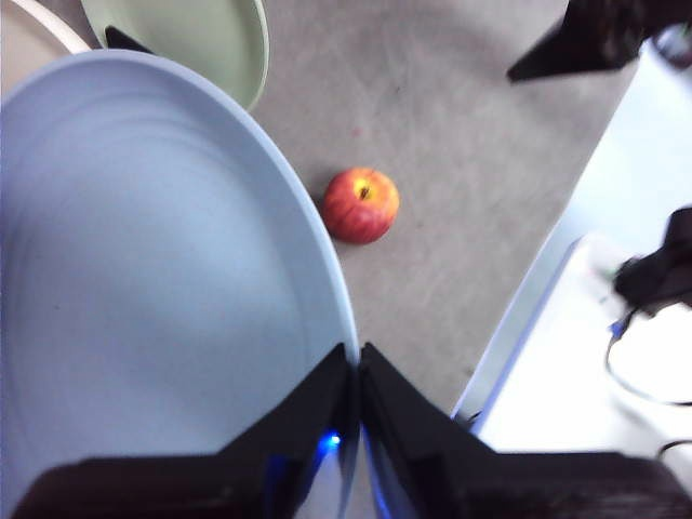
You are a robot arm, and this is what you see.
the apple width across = 7.2 cm
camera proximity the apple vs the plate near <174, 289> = the plate
